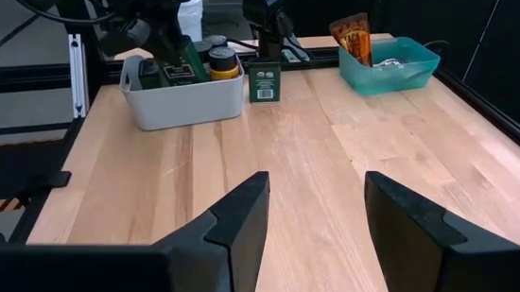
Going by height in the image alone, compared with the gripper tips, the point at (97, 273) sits lower.
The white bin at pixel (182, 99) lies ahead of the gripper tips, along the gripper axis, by 38.4 centimetres.
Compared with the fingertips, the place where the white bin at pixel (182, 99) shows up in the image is higher.
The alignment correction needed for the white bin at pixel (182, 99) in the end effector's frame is 18.2 centimetres left and 7.3 centimetres down.
